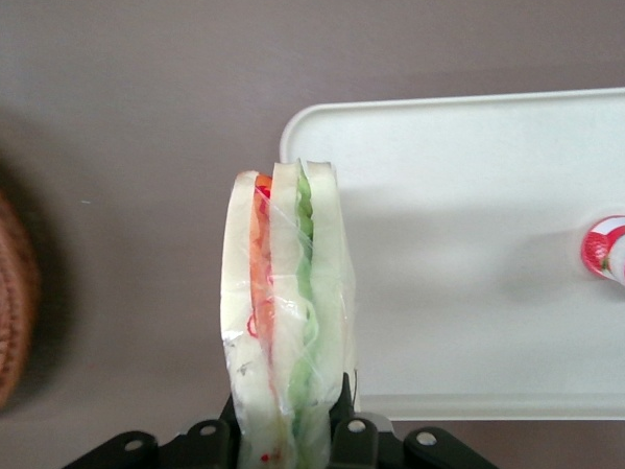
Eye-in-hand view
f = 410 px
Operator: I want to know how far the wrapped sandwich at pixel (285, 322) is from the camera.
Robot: Approximately 11.7 centimeters.
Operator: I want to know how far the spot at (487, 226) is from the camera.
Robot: Approximately 31.3 centimeters.
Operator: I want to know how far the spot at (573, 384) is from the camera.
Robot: Approximately 33.3 centimeters.
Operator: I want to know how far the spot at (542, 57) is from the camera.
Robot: Approximately 28.9 centimeters.
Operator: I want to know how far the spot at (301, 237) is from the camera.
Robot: Approximately 13.0 centimeters.
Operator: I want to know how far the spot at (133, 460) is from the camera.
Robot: Approximately 9.1 centimeters.
